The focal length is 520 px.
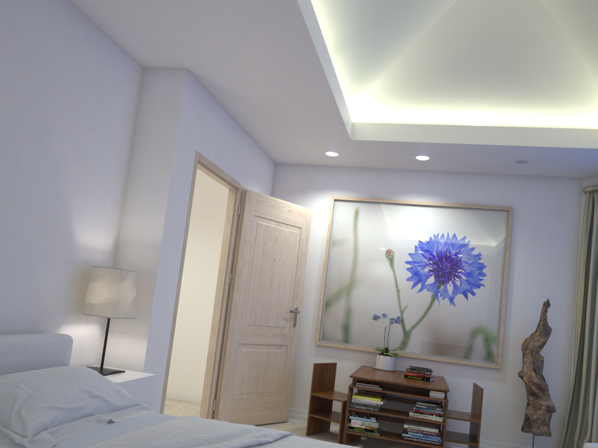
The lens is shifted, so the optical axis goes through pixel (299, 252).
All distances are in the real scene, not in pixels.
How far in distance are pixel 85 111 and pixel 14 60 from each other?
20.6 inches

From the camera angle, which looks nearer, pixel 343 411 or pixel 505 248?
pixel 343 411

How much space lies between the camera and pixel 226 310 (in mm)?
4317

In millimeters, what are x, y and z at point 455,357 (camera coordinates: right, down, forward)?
(1418, 956, 4677)

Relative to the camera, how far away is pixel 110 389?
241 centimetres

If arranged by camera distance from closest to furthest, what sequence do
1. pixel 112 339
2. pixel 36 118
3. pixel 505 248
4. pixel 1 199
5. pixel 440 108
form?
pixel 1 199, pixel 36 118, pixel 112 339, pixel 440 108, pixel 505 248

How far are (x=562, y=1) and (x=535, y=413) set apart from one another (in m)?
3.06

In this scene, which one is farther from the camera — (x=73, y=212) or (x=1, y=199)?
(x=73, y=212)

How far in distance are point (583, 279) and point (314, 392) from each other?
2.49 meters

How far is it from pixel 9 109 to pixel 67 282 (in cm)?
94

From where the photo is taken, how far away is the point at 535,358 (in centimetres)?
434

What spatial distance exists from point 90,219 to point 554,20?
127 inches

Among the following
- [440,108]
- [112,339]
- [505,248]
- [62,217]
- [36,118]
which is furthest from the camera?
[505,248]

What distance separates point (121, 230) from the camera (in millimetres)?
3239

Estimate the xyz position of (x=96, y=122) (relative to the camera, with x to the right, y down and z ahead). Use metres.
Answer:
(-1.15, -0.73, 2.93)

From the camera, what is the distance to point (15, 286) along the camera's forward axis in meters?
2.46

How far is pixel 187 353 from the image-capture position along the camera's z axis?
5.27 metres

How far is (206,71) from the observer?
3.29 meters

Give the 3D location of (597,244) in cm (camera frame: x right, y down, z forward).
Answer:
(253, -6, 437)

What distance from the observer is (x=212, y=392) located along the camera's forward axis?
166 inches

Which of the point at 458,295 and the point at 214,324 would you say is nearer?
the point at 214,324

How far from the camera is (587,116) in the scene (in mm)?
3942

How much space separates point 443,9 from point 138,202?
2412 mm
